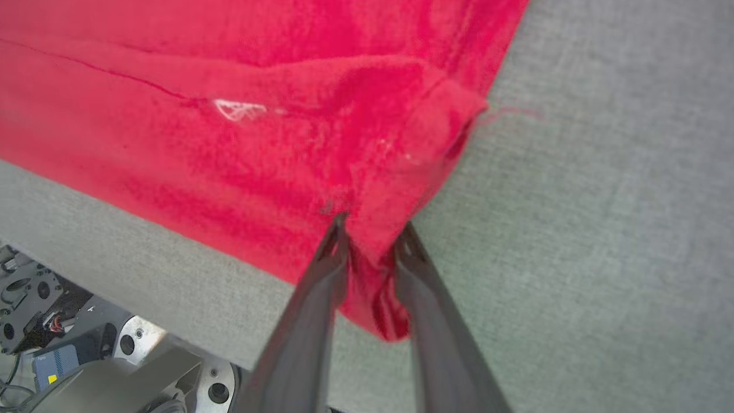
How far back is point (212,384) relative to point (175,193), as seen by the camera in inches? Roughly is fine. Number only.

9

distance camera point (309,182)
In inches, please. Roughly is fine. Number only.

4

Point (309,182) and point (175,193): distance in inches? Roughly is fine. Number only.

2

